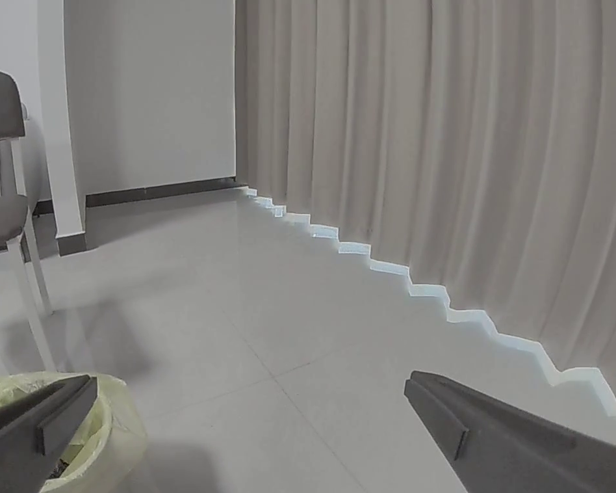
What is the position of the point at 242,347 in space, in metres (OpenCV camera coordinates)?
(-0.180, 0.290, 0.935)

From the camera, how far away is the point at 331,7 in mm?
1340

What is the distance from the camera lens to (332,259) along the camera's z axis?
4.924 ft

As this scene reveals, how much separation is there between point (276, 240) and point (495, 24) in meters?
1.261

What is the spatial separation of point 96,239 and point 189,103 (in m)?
1.150

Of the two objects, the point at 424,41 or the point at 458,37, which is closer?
the point at 458,37

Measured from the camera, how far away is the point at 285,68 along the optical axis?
5.586ft

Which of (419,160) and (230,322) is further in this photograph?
(419,160)

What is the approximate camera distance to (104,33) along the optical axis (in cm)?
157.7

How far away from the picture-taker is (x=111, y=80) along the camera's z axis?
171.8 centimetres

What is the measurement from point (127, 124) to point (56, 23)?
95.1cm

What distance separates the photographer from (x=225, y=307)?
1.112 metres

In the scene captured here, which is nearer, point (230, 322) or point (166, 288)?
point (230, 322)

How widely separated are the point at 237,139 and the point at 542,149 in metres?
1.994

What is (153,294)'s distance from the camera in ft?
3.701

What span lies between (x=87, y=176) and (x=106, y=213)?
0.291m

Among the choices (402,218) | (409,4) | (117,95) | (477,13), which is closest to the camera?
(477,13)

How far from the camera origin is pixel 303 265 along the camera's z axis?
4.727 ft

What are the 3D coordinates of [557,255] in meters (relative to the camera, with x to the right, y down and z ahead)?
(0.712, 0.039, 0.866)

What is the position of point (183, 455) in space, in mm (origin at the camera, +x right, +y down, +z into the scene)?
(-237, 434, 603)

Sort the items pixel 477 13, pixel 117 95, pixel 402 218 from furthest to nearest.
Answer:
pixel 117 95 > pixel 402 218 > pixel 477 13

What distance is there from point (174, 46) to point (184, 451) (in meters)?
2.235

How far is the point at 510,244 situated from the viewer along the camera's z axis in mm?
986
